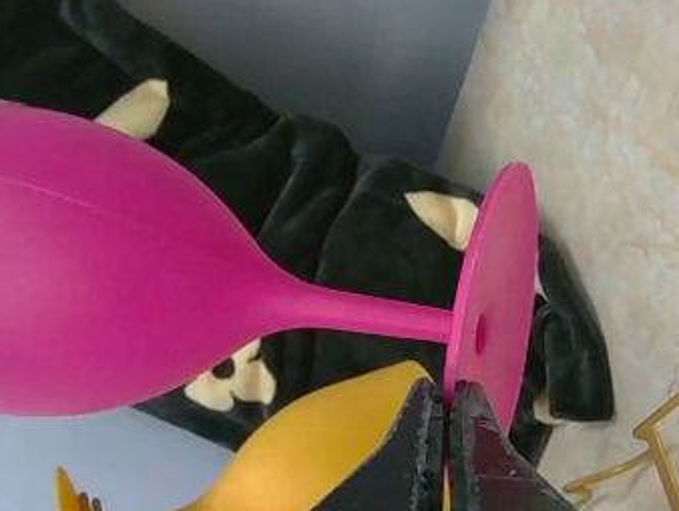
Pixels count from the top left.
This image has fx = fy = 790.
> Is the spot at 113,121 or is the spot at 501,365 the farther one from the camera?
the spot at 113,121
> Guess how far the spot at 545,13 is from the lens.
around 58.5 cm
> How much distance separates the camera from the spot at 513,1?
around 63.5 cm
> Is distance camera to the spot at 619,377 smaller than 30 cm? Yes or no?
no
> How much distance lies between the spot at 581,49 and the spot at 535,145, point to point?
around 9.7 cm
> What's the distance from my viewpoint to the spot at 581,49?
around 54.0 cm
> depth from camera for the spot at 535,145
around 61.8 cm
